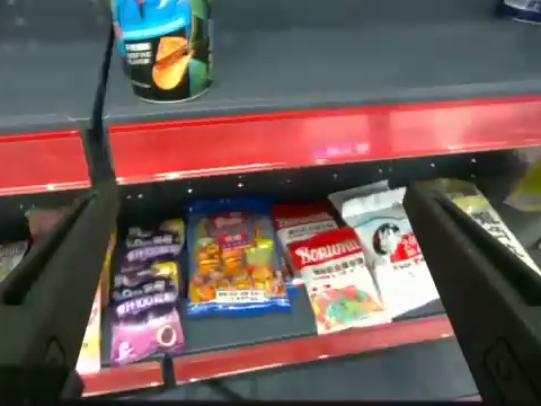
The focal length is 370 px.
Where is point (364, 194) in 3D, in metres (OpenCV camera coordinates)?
(0.182, -0.015, 0.733)

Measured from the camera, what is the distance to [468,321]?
0.323 feet

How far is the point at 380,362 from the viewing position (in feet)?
3.181

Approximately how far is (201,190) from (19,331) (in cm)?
62.7

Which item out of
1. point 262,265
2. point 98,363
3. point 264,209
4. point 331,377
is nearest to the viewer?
point 98,363

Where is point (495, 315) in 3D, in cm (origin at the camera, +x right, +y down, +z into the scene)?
(5.2, 2.6, 8.9)

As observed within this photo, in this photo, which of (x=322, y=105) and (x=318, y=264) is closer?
(x=322, y=105)

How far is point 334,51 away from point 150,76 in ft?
0.572

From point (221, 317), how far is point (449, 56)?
44.6cm

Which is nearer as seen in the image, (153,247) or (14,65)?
(14,65)

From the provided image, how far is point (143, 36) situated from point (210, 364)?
1.512 ft

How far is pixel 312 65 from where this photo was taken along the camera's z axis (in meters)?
0.313

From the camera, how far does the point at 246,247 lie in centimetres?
62.9

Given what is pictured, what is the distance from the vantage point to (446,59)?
0.336m

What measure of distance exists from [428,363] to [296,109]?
95.8 centimetres

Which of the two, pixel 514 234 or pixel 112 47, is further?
pixel 514 234

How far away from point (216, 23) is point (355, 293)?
0.452 m

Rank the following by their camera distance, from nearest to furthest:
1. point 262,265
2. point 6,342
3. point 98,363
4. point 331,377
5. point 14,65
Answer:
point 6,342, point 14,65, point 98,363, point 262,265, point 331,377

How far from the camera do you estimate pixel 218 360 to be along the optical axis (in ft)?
1.749

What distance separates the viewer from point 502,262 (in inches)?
3.87

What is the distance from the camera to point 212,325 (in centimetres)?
55.3

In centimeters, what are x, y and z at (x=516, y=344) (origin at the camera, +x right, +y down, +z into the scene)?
(5.2, 3.0, 8.2)

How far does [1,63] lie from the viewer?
11.29 inches
